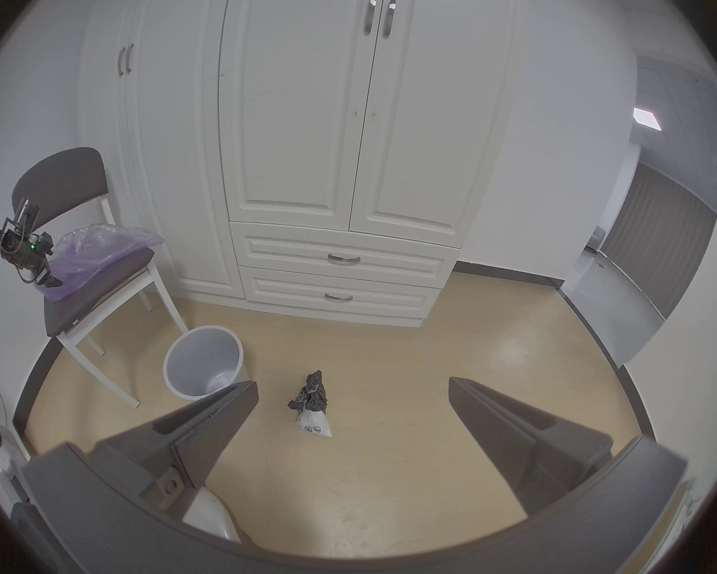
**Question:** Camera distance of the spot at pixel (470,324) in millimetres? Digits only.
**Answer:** 1056

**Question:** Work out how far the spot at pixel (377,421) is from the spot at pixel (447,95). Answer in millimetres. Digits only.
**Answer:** 970

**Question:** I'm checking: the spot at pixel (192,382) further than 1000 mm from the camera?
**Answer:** no

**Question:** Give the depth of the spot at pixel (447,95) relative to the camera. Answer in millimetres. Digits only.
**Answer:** 381

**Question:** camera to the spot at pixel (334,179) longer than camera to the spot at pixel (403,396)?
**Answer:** no

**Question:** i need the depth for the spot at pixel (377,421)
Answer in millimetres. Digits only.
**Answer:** 632

